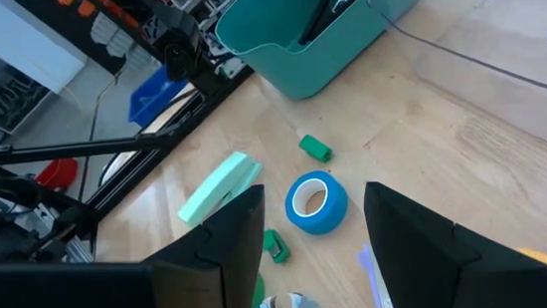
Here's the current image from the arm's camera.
Input: If this shot were printed on clear film and looked at from the back, would the blue tape roll seen at 317,222 appear on the left or right of the mint-green plastic stapler seen at 227,182? Answer in JSON.
Output: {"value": "left"}
Input: Seen from behind a backlit sign showing this photo, does the mint-green plastic stapler seen at 227,182 appear to the left or right of the blue tape roll seen at 317,222? Answer in JSON.
Output: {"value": "right"}
